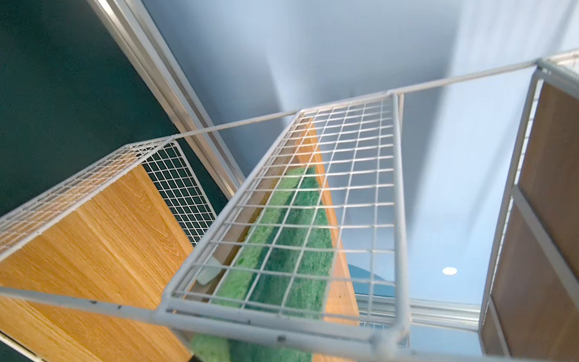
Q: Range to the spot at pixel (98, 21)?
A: It's roughly 299 millimeters from the lens.
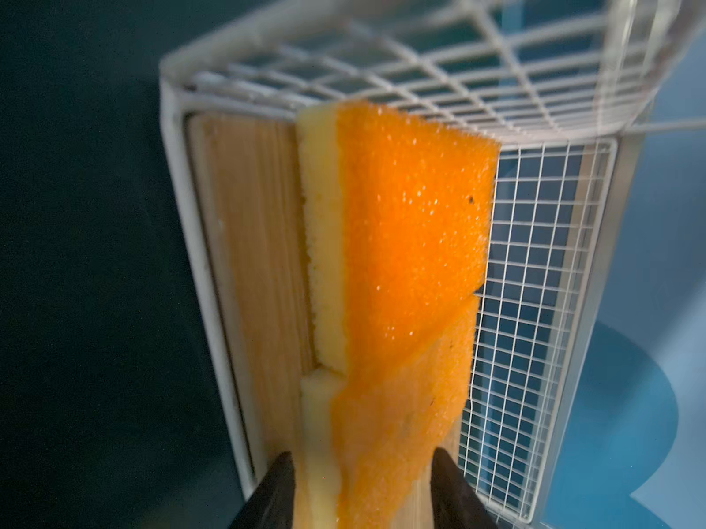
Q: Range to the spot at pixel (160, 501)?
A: It's roughly 77 millimeters from the lens.
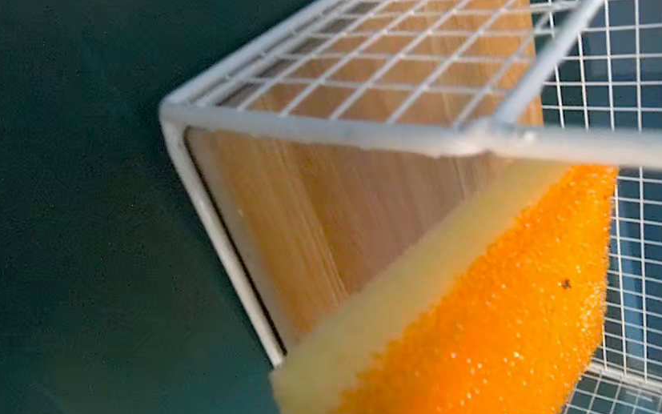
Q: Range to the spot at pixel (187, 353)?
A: It's roughly 146 millimeters from the lens.
